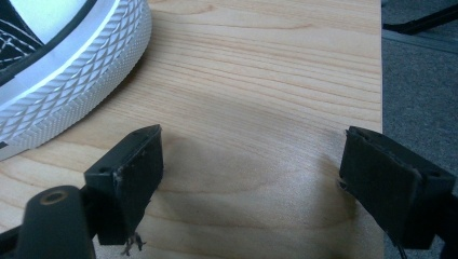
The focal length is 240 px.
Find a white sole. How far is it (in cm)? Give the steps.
Pixel: (42, 109)
Edge pixels: (49, 53), (96, 106)
Size in pixels = sqrt((96 - 49)**2 + (106 - 53)**2) = 71 px
Real size ~ 2.9 cm
Distance from the camera = focal length * real size / size in pixels = 240 * 2.9 / 71 = 9.8 cm
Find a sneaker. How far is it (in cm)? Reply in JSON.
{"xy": [73, 41], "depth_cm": 9.1}
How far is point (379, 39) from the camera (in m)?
0.14
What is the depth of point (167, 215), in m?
0.10
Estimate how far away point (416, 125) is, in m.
0.86
